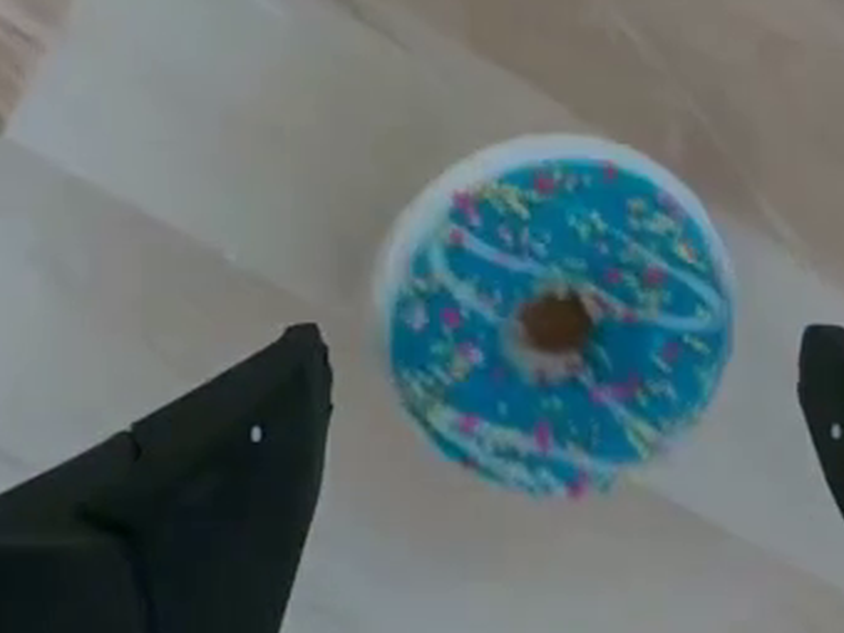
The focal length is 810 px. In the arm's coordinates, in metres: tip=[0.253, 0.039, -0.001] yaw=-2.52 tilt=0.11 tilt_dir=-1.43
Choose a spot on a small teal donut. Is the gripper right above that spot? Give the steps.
Small teal donut: pixel (542, 224)
Going straight down, the gripper lands at: (568, 356)
Offset right in the picture ≈ -0.005 m
Offset up in the picture ≈ 0.021 m
Picture right, in the arm's axes = (cos(yaw), sin(yaw)) = (cos(-2.52), sin(-2.52)) = (-0.813, -0.582)
Picture up, in the arm's axes = (-sin(yaw), cos(yaw)) = (0.582, -0.813)
Move = offset right × picture right + offset up × picture up = -0.005 × (-0.813, -0.582) + 0.021 × (0.582, -0.813) = (0.016, -0.014) m
New position = tip + move = (0.253, 0.039) + (0.016, -0.014) = (0.269, 0.025) m
Distance to move = √(0.016² + (-0.014)²) = 0.021 m
Lined up (within 0.02 m)? 0.021 ≥ 0.02, so no
